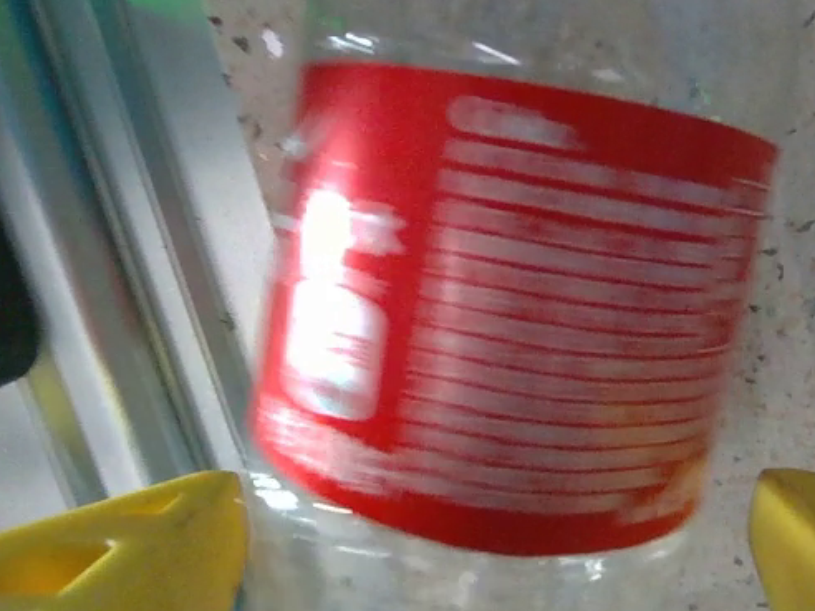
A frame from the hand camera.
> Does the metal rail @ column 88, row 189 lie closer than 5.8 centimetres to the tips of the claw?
no
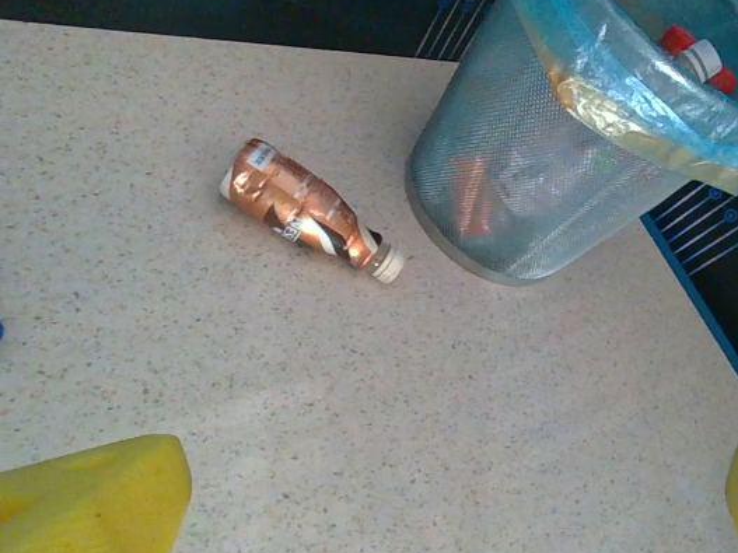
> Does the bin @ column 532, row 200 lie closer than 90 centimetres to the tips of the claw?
yes
